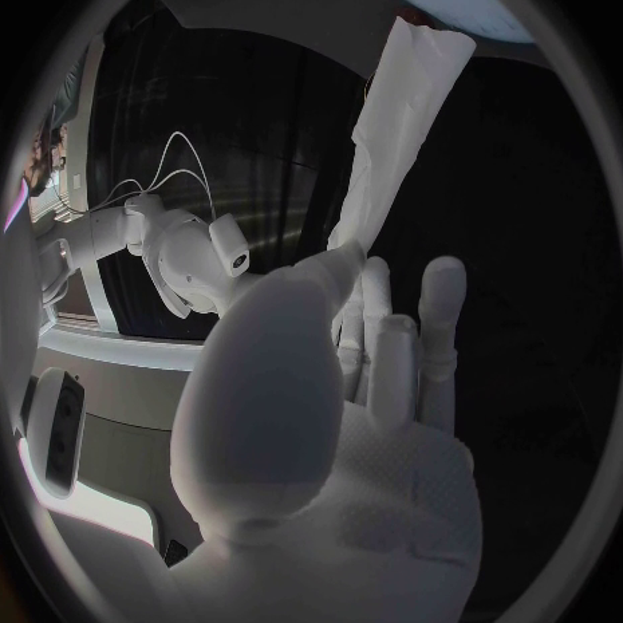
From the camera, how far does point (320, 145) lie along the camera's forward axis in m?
0.89

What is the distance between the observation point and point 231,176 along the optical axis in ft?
2.84

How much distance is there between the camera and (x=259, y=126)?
759 millimetres

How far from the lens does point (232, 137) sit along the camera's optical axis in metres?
0.75

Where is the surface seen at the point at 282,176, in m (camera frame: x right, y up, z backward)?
(-0.174, 0.631, -0.950)

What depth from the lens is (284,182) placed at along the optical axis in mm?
978

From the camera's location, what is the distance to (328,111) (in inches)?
30.61

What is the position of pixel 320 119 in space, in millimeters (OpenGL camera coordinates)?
(46, 848, -800)

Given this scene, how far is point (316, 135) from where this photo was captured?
33.60 inches

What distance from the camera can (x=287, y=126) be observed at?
2.601ft
